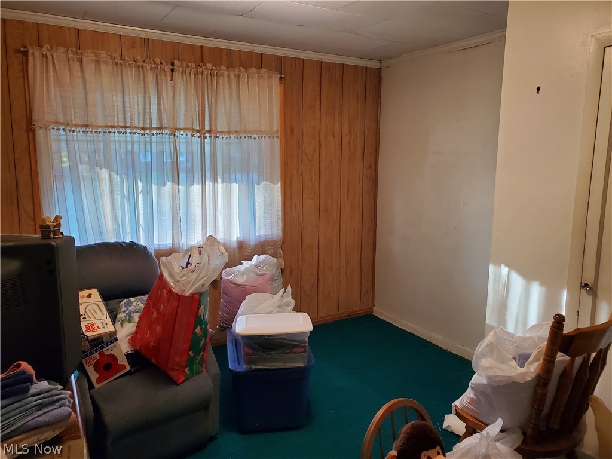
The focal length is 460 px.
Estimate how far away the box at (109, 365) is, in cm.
235.3
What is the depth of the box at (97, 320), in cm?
258.4
